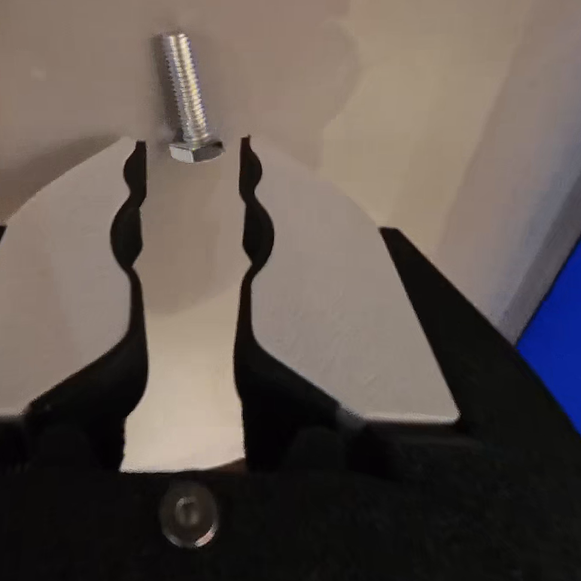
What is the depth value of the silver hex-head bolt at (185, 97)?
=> roughly 12.9 centimetres
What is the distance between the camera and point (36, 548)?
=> roughly 5.0 centimetres
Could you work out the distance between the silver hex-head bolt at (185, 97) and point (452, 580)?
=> roughly 11.9 centimetres
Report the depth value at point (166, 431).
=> roughly 25.0 centimetres
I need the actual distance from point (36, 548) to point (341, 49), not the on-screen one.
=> roughly 15.1 centimetres
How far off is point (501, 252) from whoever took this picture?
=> roughly 26.8 centimetres
